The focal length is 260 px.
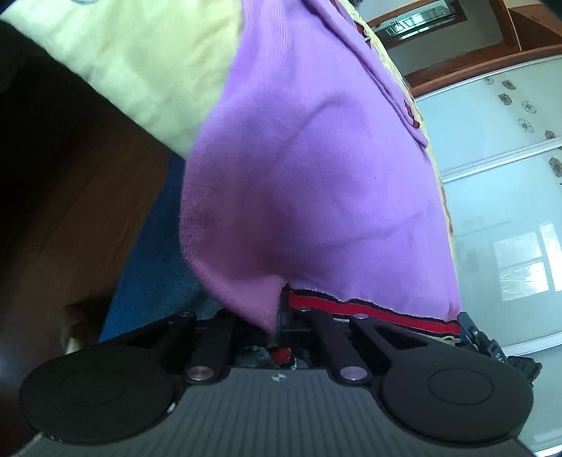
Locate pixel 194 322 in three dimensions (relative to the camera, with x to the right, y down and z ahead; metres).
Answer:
(-0.032, 0.033, 0.093)

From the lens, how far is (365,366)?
63mm

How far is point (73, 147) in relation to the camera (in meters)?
0.636

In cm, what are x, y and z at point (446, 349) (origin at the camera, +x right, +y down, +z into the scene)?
(5.2, 3.5, 6.3)

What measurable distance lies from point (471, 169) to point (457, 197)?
0.556 ft

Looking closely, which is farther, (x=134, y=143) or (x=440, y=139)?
(x=440, y=139)

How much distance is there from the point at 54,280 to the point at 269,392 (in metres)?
0.817

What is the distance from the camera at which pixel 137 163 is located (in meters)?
0.824

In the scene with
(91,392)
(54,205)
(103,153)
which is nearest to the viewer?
(91,392)

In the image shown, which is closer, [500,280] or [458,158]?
[500,280]

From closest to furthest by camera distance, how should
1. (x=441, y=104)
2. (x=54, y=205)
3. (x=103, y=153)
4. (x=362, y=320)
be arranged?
(x=362, y=320)
(x=54, y=205)
(x=103, y=153)
(x=441, y=104)

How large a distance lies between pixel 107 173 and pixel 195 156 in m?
0.852

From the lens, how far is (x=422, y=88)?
1.367 m

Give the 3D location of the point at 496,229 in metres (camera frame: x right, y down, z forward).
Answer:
(0.819, -0.028, 0.732)

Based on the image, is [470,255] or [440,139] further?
[440,139]

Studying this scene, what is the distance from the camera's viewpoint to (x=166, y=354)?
0.066 metres

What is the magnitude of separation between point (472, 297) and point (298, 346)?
91.8 cm

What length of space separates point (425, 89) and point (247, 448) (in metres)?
1.957

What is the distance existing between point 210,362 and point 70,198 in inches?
33.31

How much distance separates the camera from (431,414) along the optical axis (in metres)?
0.040

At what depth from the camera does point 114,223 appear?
2.383 ft

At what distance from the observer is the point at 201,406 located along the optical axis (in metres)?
0.047

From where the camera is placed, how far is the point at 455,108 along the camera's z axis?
115.8 centimetres
